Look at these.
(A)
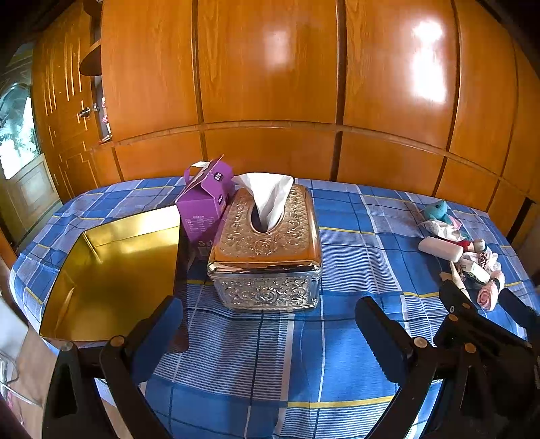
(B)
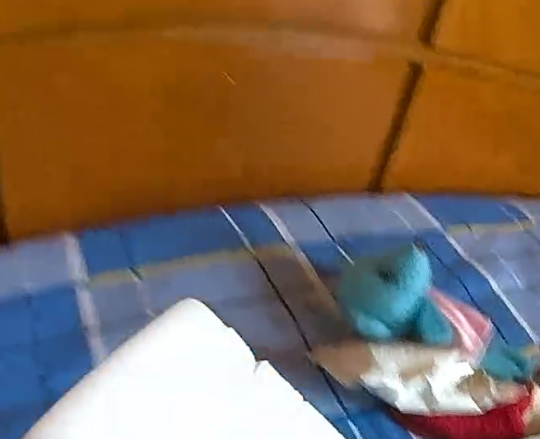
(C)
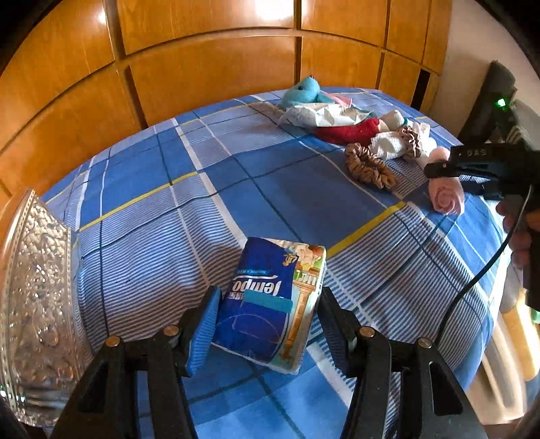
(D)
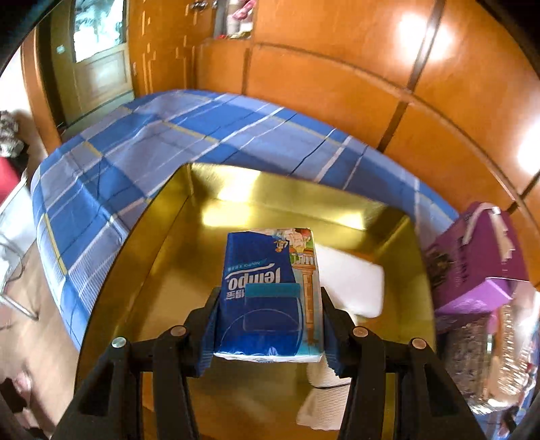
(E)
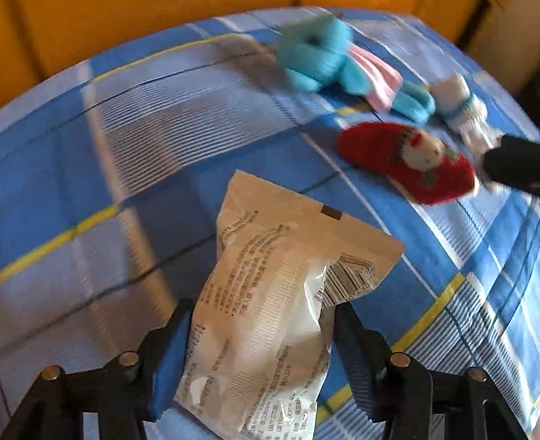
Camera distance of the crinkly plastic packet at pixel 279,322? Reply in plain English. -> I'd say 4.0 inches.
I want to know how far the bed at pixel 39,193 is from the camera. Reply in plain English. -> I'd say 5.9 inches.
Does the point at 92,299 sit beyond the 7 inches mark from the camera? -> no
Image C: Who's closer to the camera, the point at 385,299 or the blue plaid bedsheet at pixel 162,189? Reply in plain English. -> That's the point at 385,299.
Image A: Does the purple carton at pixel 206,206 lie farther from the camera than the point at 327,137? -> no
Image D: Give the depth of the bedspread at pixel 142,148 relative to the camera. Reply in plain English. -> About 11.6 inches from the camera.
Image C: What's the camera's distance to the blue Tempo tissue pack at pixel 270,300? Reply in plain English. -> It's 3.9 inches away.
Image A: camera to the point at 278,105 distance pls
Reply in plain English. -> The point at 278,105 sits about 18.3 inches away.
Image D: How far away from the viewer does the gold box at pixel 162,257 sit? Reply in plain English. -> 7.7 inches.
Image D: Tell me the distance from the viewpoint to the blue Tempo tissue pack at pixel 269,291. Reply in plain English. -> The blue Tempo tissue pack at pixel 269,291 sits about 3.8 inches away.
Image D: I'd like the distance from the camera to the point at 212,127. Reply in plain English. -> Roughly 13.9 inches.
